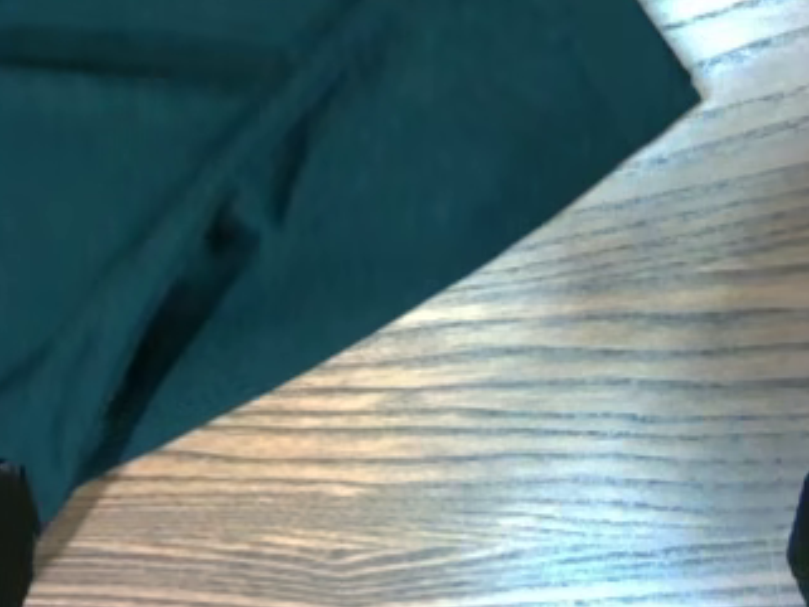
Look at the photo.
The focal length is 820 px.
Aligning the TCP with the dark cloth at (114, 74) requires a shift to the left.
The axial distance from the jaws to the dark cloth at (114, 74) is 17.8 centimeters.
